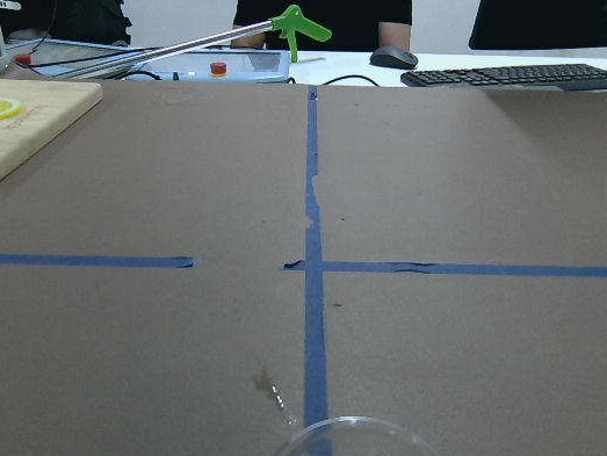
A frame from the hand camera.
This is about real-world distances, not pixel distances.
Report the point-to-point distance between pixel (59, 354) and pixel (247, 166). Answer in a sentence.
A string stretched from pixel (59, 354) to pixel (247, 166) would measure 235 mm.
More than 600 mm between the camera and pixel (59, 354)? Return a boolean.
False
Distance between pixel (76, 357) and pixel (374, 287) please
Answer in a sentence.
The segment joining pixel (76, 357) and pixel (374, 287) has a length of 158 mm.
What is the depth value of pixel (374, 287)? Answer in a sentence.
In this image, the depth of pixel (374, 287) is roughly 303 mm.
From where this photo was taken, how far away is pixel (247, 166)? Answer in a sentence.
The depth of pixel (247, 166) is 446 mm.
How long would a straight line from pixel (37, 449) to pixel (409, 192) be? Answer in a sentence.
Pixel (37, 449) and pixel (409, 192) sit about 297 mm from each other.
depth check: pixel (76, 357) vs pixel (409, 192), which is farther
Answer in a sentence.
For pixel (76, 357) versus pixel (409, 192), the deeper object is pixel (409, 192).
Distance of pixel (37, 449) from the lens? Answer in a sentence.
Judging by eye, pixel (37, 449) is 205 mm from the camera.
